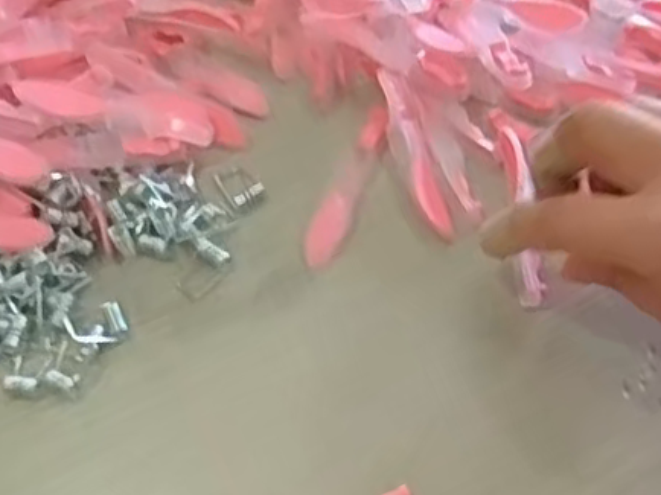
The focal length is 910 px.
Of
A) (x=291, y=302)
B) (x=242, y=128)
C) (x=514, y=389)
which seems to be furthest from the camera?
(x=242, y=128)

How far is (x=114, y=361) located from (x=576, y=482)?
0.177 metres

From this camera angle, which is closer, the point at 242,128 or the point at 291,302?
the point at 291,302

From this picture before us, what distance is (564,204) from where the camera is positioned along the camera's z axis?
0.960 feet

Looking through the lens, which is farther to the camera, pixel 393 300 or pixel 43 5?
pixel 43 5

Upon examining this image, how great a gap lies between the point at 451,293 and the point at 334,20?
135mm

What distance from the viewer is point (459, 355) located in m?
0.331

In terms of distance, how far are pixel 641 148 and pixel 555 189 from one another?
0.146ft

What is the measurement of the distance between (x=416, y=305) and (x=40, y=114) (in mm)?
172

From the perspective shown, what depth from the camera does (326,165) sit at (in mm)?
384

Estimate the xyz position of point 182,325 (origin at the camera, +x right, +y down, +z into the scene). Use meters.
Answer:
(-0.058, 0.031, 0.355)

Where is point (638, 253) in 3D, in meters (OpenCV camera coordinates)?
(0.092, 0.002, 0.271)

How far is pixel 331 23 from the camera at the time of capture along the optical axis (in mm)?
402

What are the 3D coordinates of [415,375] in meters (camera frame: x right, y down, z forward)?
(0.031, 0.047, 0.331)

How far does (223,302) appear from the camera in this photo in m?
0.358

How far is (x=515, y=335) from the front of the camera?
331 mm

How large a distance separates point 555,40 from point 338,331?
158 millimetres

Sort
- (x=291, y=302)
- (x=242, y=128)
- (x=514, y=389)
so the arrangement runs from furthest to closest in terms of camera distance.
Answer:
(x=242, y=128) → (x=291, y=302) → (x=514, y=389)

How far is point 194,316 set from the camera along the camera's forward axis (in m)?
0.356

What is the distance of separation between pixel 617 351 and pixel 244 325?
0.140 meters

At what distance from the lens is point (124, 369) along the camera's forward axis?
0.347 meters

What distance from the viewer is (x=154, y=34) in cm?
43.4

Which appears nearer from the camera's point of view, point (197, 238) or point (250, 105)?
point (197, 238)
